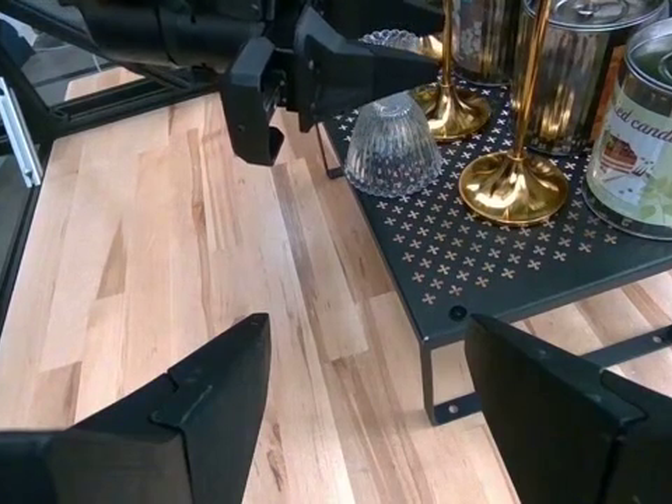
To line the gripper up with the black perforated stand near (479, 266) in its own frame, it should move 0.074 meters to the right and 0.043 meters down.
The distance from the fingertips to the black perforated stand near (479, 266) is 0.171 meters.
